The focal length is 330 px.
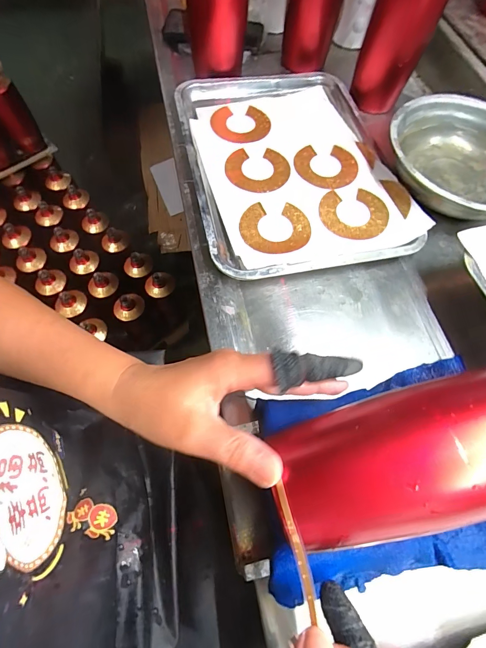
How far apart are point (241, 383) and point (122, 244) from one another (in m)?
0.80

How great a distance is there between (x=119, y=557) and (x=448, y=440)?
0.881ft

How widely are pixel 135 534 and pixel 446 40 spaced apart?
837mm

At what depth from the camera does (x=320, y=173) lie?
0.44 m

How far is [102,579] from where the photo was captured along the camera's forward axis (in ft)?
0.68

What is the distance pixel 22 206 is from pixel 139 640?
107.0 centimetres

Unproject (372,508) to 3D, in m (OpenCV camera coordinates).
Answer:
(0.076, 0.108, 0.194)

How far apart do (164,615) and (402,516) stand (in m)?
0.23

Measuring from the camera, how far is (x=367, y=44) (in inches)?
17.83

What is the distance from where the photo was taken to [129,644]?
25.7 cm

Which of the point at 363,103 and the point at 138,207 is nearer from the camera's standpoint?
the point at 363,103

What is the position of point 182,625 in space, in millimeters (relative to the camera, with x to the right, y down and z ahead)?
(-54, 270, 296)

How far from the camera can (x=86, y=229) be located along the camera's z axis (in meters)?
0.93

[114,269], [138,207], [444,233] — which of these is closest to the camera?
[444,233]

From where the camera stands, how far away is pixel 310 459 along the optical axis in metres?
0.21

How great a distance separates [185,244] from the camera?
1.12 meters

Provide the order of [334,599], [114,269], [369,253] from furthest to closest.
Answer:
1. [114,269]
2. [369,253]
3. [334,599]

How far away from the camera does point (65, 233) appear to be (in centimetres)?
90.2

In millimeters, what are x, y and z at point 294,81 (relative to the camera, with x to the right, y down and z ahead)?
(79, -373, 507)

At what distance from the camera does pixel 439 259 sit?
1.309 ft

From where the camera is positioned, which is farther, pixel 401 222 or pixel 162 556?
pixel 401 222

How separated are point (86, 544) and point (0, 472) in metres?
0.08

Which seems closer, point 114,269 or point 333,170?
point 333,170
